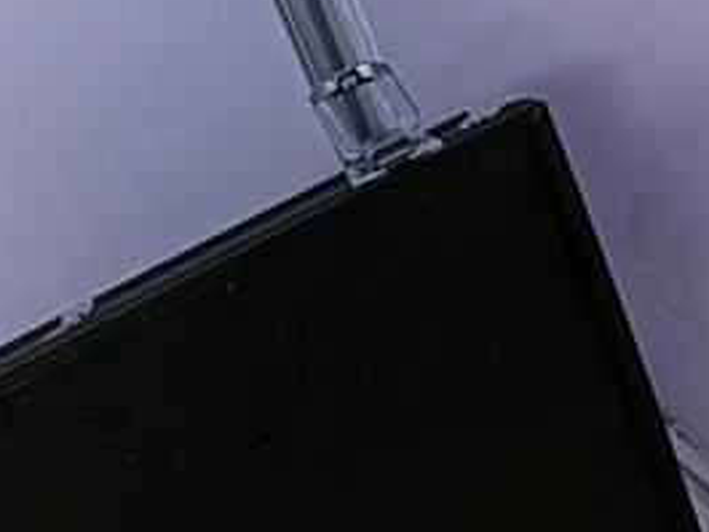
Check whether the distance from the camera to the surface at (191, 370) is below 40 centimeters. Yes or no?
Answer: Yes.
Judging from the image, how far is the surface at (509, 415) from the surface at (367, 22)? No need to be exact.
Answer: 31 centimeters.
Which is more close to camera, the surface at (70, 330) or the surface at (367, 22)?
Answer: The surface at (70, 330).
